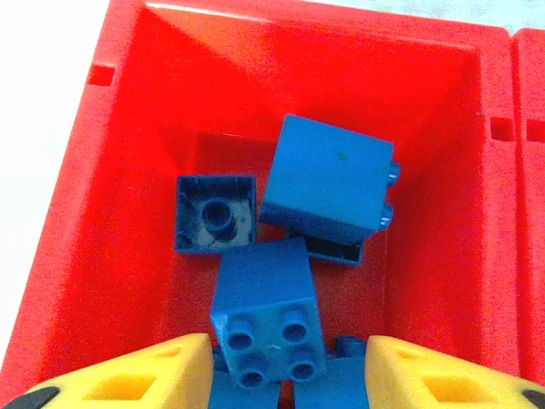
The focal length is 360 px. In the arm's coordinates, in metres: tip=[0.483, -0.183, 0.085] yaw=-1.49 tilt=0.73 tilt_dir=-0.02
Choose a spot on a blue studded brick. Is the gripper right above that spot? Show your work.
Blue studded brick: pixel (267, 310)
Going straight down, the gripper lands at: (284, 348)
Gap right in the image ~ -0.005 m
Gap up in the image ~ 0.010 m
Image right, in the arm's axes = (cos(yaw), sin(yaw)) = (cos(-1.49), sin(-1.49)) = (0.081, -0.997)
Image up, in the arm's axes = (-sin(yaw), cos(yaw)) = (0.997, 0.081)
Move = gap right * image right + gap up * image up = -0.005 * (0.081, -0.997) + 0.010 * (0.997, 0.081) = (0.010, 0.006) m
Goal = tip + move = (0.483, -0.183) + (0.010, 0.006) = (0.493, -0.177) m
Length of the move = sqrt(0.010**2 + 0.006**2) = 0.012 m
Lined up (within 0.02 m)? 0.012 < 0.02, so yes
